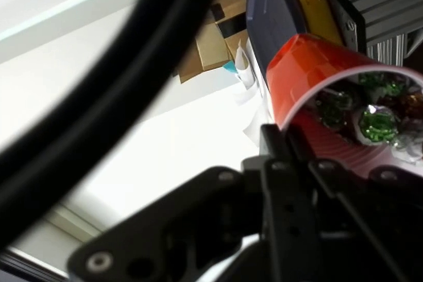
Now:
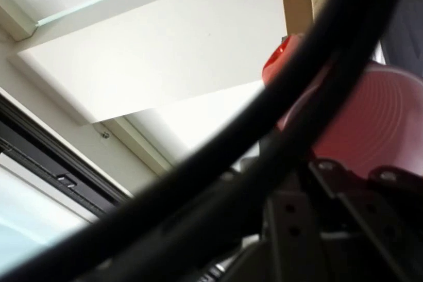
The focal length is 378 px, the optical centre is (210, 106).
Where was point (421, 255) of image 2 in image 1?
on the gripper
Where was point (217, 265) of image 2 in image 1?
moved
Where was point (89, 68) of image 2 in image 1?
out of view
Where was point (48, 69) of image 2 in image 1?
out of view
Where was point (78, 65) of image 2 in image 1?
out of view
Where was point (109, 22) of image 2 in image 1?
out of view
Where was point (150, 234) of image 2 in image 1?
on the gripper
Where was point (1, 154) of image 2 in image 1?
out of view
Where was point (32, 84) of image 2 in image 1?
out of view
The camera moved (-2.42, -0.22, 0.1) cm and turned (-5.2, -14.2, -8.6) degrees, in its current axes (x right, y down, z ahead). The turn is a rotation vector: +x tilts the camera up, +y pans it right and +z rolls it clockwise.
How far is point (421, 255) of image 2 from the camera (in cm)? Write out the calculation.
In image 1: it moves with the camera, so can't triangulate
Estimated depth ≈ 7.8 cm
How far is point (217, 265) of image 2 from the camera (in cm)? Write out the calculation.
In image 1: it moved, so can't triangulate
Estimated depth ≈ 11.8 cm
